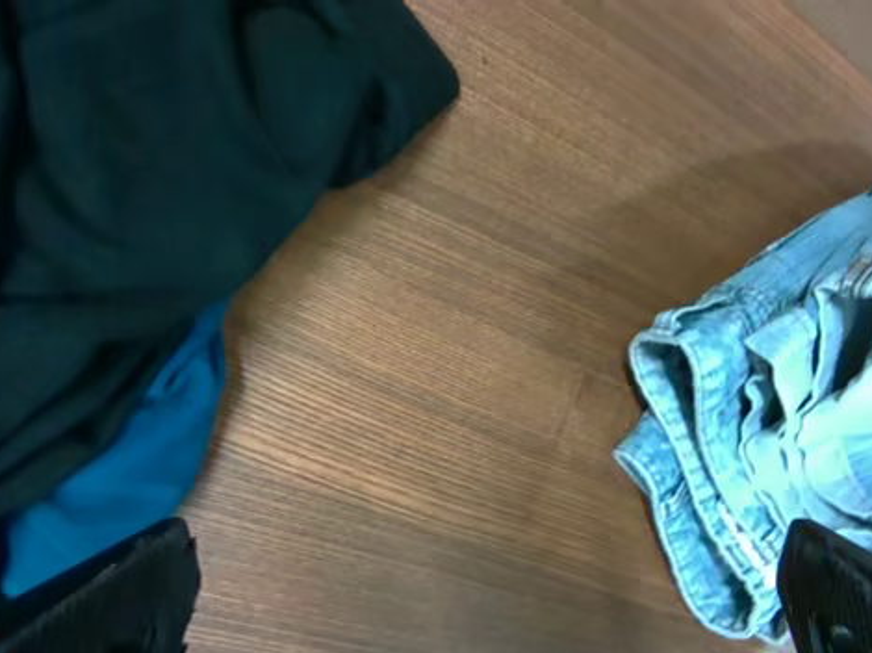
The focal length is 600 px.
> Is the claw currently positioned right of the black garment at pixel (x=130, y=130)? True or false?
True
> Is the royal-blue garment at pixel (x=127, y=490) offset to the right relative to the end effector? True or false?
False
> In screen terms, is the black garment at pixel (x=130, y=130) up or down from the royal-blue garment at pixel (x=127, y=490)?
Up
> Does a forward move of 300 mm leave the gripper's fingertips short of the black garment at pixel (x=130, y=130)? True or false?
False
